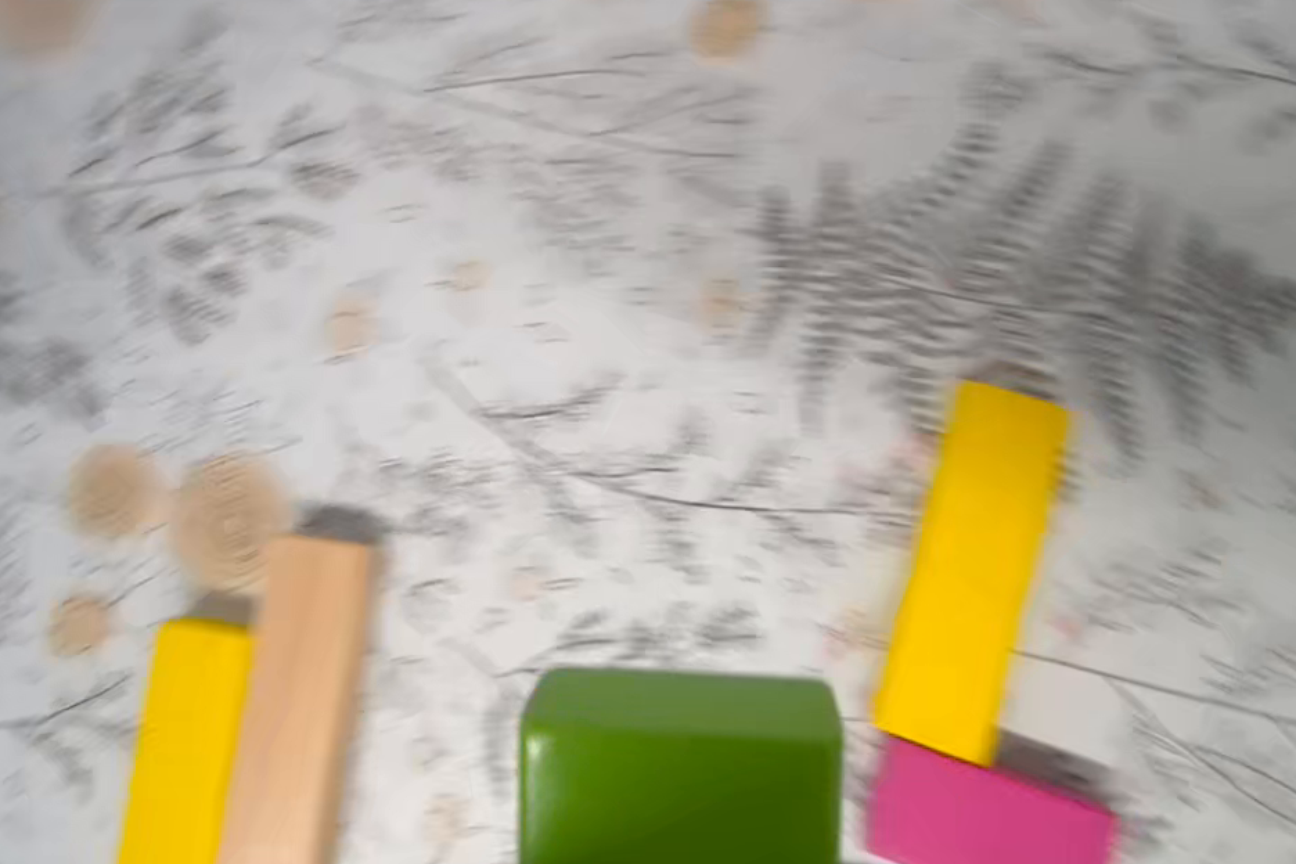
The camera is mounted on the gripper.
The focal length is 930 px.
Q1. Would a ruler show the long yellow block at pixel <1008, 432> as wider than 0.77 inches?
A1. Yep

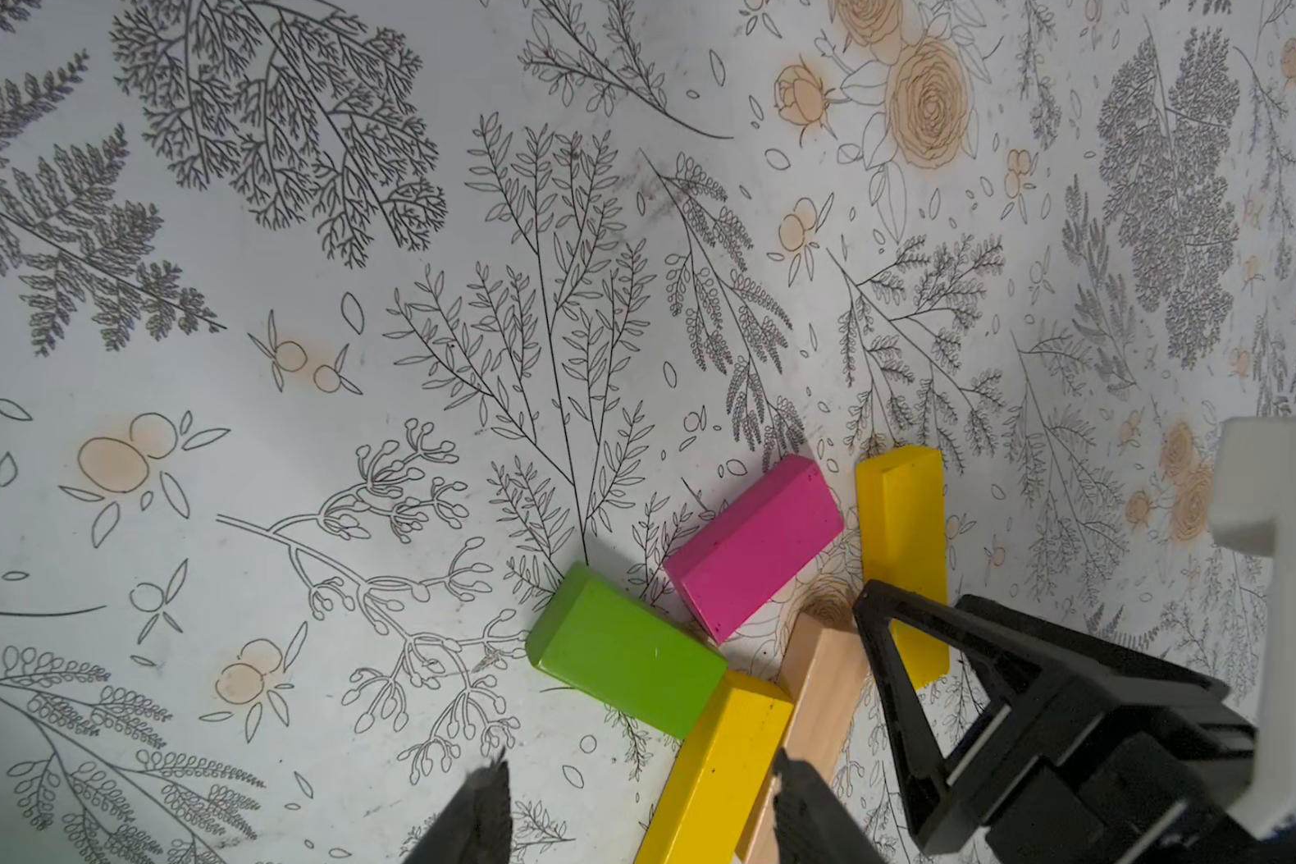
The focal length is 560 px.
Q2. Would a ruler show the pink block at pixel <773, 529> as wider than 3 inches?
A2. Nope

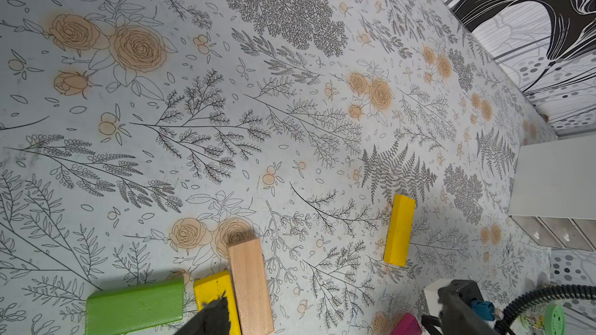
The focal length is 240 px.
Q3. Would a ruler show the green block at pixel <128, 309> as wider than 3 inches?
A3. Nope

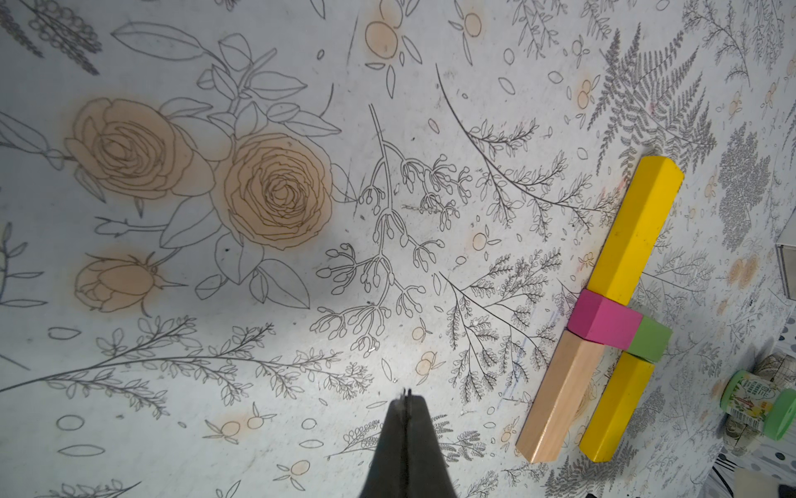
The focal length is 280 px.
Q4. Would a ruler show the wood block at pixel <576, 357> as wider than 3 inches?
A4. Nope

